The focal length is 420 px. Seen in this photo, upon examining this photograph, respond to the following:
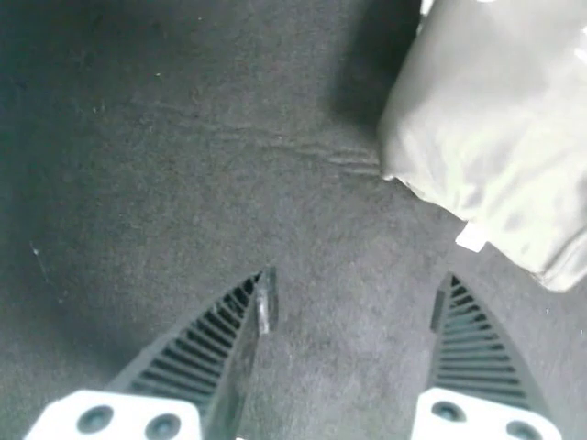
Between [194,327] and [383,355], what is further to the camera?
[383,355]

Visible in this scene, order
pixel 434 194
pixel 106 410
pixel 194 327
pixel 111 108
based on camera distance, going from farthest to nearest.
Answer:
pixel 111 108 → pixel 434 194 → pixel 194 327 → pixel 106 410

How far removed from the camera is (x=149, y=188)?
271mm

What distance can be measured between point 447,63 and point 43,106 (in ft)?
0.78

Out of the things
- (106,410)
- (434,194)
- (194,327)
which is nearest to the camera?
(106,410)

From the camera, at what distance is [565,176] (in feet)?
0.72

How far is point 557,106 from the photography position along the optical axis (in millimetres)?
203

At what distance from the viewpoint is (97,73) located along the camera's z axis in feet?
0.86

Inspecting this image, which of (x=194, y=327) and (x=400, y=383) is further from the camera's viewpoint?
(x=400, y=383)

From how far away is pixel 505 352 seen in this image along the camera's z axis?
94 millimetres

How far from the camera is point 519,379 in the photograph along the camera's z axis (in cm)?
8.6

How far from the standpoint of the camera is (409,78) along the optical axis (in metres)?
0.21

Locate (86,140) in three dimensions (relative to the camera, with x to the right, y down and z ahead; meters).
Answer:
(-0.129, -0.047, 0.266)

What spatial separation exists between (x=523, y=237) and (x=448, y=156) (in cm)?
6.9

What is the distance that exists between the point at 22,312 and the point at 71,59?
16.8 cm

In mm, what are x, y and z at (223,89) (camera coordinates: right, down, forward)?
(-42, -79, 265)

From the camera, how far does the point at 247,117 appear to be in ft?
0.88

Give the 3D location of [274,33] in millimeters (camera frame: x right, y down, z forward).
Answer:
(-9, -113, 262)

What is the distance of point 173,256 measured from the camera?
27.6 cm

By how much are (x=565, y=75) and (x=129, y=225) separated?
25.8 cm

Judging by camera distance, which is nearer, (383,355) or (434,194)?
(434,194)

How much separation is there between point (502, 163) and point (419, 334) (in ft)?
0.43

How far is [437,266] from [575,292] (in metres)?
0.10
